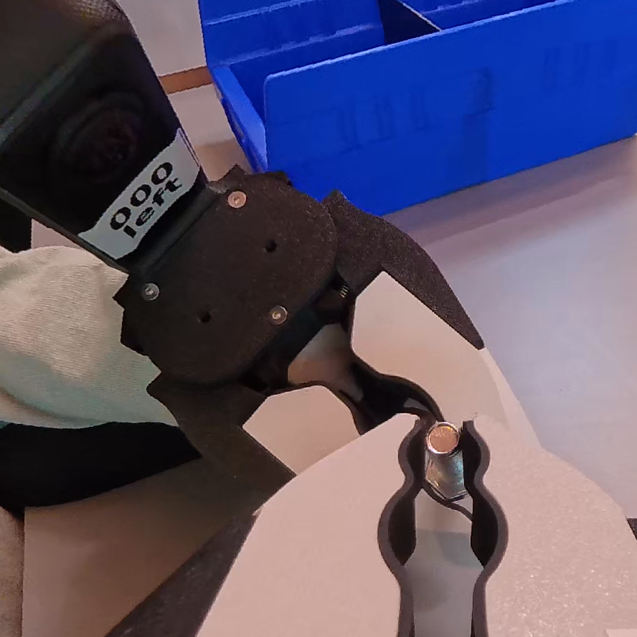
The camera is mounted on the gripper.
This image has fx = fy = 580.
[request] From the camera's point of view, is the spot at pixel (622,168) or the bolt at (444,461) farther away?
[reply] spot at pixel (622,168)
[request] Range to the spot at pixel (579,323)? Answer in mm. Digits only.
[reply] 309
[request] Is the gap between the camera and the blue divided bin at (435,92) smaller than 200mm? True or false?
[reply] false
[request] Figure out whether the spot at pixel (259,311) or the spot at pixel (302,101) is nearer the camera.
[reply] spot at pixel (259,311)
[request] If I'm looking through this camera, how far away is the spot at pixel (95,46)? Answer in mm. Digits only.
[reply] 134
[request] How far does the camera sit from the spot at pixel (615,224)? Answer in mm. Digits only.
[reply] 372
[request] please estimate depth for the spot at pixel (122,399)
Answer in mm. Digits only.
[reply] 286
